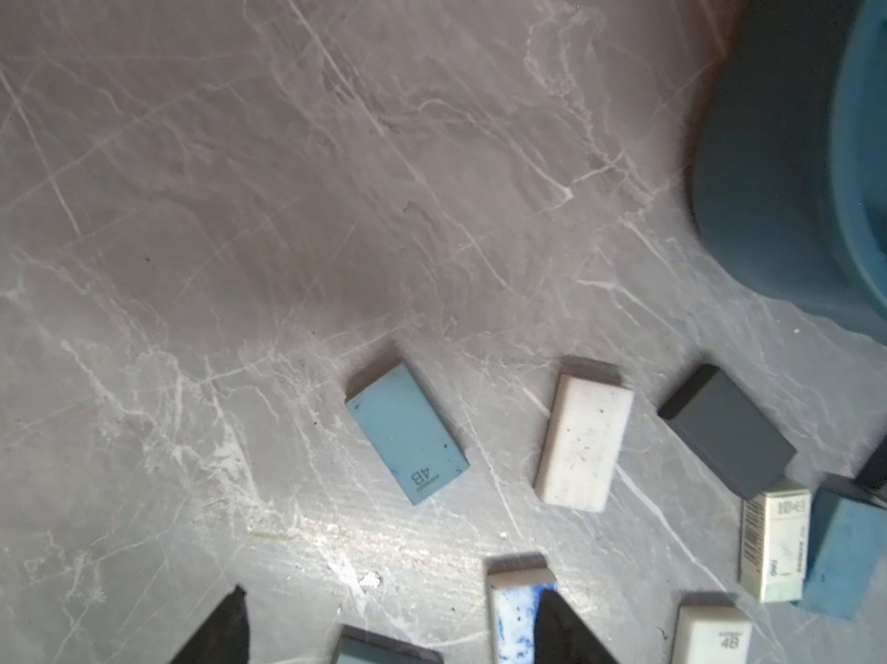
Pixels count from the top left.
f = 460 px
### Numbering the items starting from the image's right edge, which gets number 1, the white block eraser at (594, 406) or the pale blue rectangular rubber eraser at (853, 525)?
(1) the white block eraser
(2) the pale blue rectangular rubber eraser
(2)

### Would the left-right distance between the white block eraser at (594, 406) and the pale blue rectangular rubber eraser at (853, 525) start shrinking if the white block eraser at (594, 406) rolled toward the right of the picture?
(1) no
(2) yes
(2)

